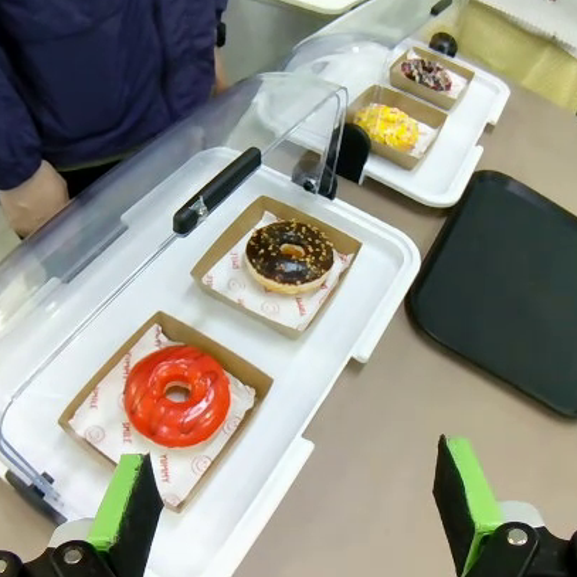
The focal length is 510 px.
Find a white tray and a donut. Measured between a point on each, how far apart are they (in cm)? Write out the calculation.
White tray: at (202, 543), depth ≈ 38.1 cm
Donut: at (173, 423), depth ≈ 40.6 cm
Difference across the image ≈ 9.9 cm
Depth difference = 40.6 - 38.1 = 2.5 cm
Total distance = sqrt(difference across the image^2 + depth difference^2) = sqrt(9.9^2 + 2.5^2) = 10.2 cm
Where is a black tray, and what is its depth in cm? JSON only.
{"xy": [516, 285], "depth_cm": 58.5}
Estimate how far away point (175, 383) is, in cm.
43.1
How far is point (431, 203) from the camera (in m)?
0.620
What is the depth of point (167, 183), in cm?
36.1
